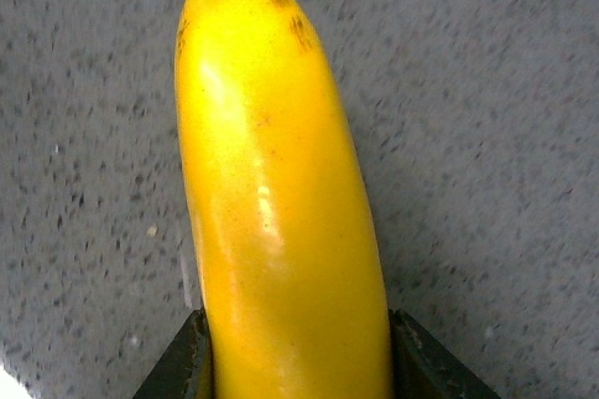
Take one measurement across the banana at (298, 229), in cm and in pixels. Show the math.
True size ~ 3.3 cm
Edges: (193, 237), (371, 224)
Size in pixels = sqrt((371 - 193)**2 + (237 - 224)**2) = 178 px
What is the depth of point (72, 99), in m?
0.14
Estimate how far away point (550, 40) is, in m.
0.17
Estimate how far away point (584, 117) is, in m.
0.17
